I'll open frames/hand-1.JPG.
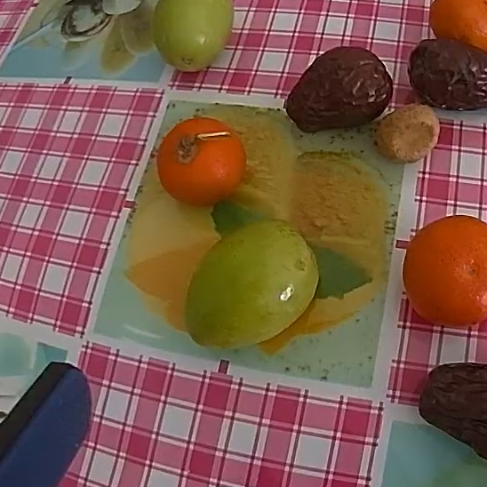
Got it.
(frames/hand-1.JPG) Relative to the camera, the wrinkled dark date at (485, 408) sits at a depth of 6.2 in.
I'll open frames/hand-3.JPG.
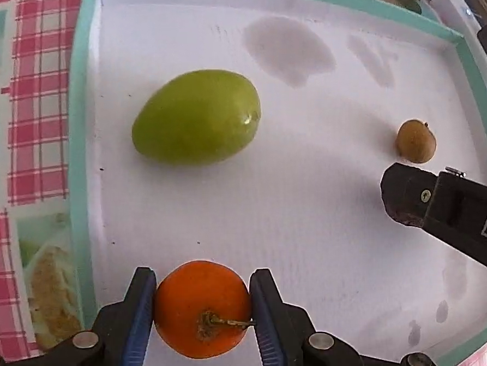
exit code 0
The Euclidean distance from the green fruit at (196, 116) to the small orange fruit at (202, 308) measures 2.6 in.
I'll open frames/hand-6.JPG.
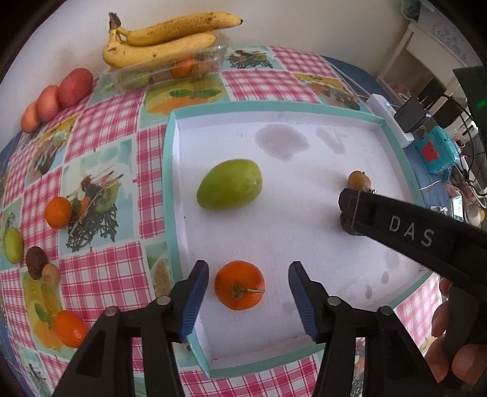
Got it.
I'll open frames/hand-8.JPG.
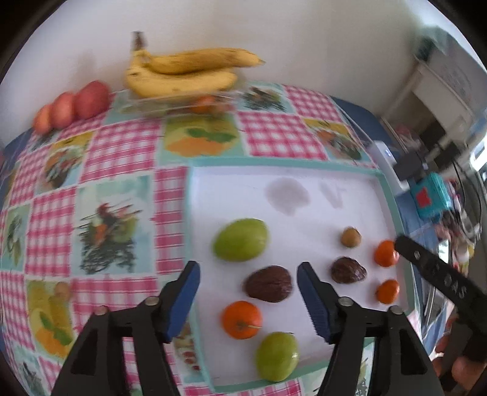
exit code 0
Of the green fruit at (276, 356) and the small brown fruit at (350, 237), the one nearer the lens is the green fruit.
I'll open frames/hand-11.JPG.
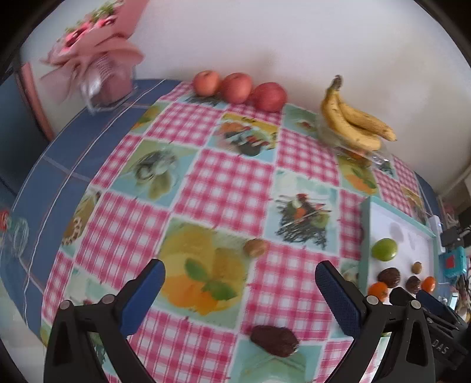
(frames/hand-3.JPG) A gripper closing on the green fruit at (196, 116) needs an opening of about 1.9 in.
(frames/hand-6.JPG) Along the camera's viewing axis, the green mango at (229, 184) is 5.1 in out.
